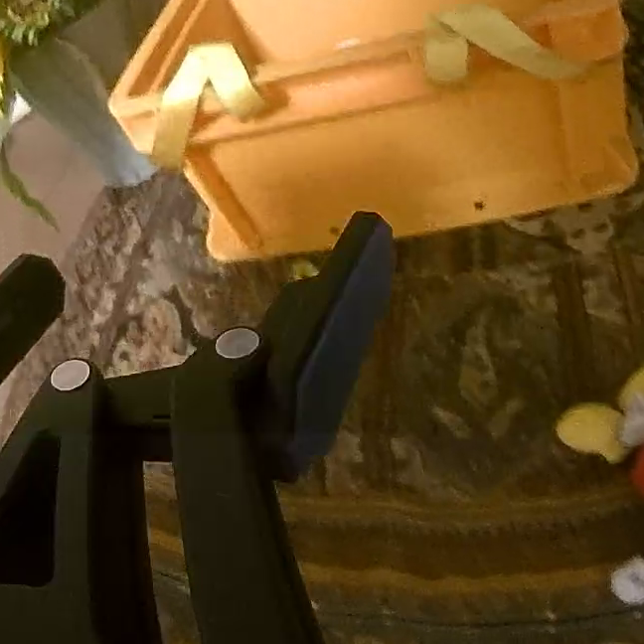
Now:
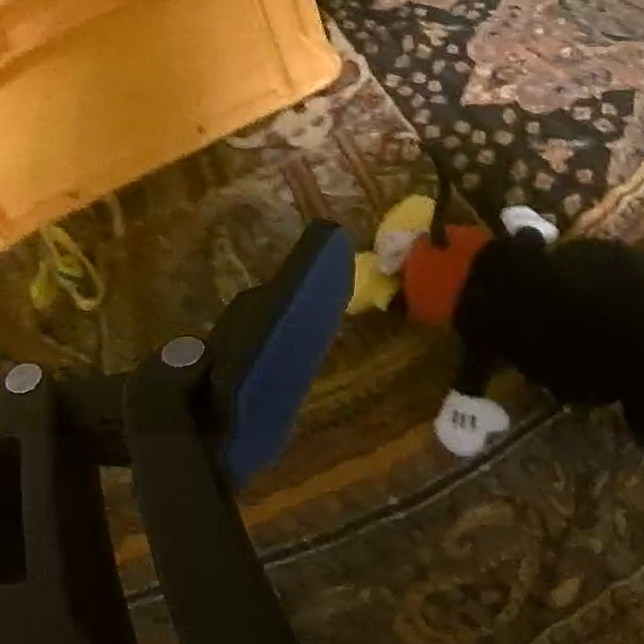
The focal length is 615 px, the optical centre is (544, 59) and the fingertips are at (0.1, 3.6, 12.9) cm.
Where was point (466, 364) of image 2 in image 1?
out of view
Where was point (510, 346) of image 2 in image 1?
out of view
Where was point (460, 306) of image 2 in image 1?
out of view
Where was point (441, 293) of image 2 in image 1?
out of view
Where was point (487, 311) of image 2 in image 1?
out of view
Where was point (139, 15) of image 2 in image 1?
[437, 106]
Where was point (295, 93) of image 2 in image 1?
[584, 193]
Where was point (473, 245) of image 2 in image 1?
out of view
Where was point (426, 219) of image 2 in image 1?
out of view
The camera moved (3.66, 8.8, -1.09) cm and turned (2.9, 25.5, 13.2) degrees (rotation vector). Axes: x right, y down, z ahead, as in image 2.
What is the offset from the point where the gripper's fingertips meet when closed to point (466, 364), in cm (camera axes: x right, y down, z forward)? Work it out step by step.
In image 1: out of view, so can't triangulate
Estimated depth: about 20.2 cm
Right of the camera: about -2.8 cm
Down from the camera: about 11.1 cm
From the fingertips = (right, down, depth) - fingertips = (-2.8, 11.1, 20.2) - (0.1, 3.6, 12.9) = (-2.9, 7.5, 7.3) cm
If I closed now, would that point be between the fingertips? no
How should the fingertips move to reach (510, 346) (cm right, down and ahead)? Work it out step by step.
In image 1: out of view, so can't triangulate
Estimated depth: about 19.7 cm
Right of the camera: about -1.2 cm
Down from the camera: about 10.0 cm
From the fingertips = (right, down, depth) - fingertips = (-1.2, 10.0, 19.7) - (0.1, 3.6, 12.9) = (-1.3, 6.4, 6.8) cm
If I closed now, would that point be between the fingertips? no
